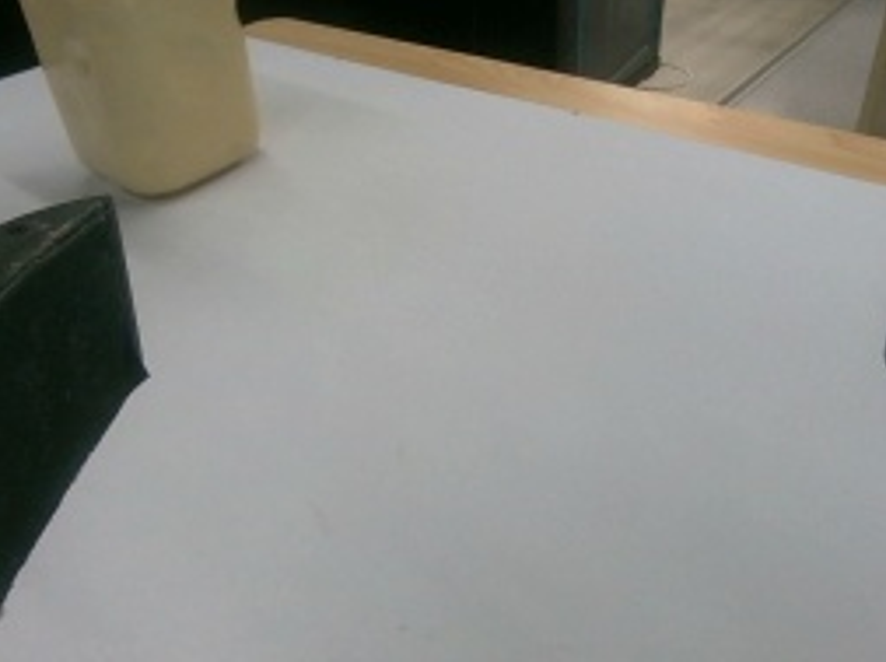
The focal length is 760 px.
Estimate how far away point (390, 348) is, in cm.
29.1
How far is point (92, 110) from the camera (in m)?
0.37
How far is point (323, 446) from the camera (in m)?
0.25
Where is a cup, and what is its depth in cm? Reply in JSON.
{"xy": [127, 5], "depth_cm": 34.1}
